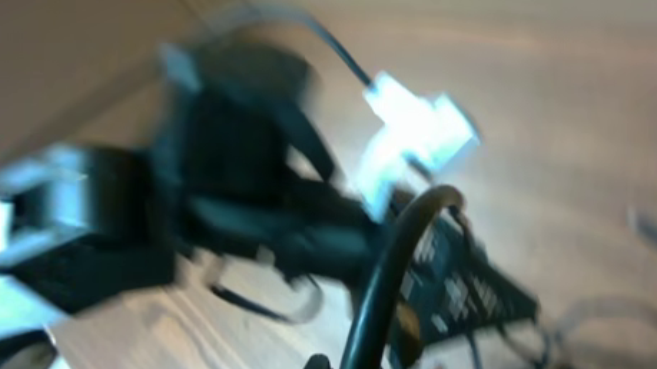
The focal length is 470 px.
Checking the spot at (50,243) against the spot at (647,150), the one with less depth is the spot at (50,243).
The z-distance from the camera to the spot at (236,351) is 62.4 cm.
The vector from the spot at (206,133) to the spot at (236,351) has a length of 47.9 cm.
From the look of it, the spot at (206,133) is 22.1 cm from the camera.
Of the spot at (219,203) and the spot at (650,106), the camera is farther from the spot at (650,106).
The Euclidean distance from the spot at (50,243) to the spot at (647,150) measures 54.0 cm.
From the look of it, the spot at (70,286) is 22.7 cm from the camera.
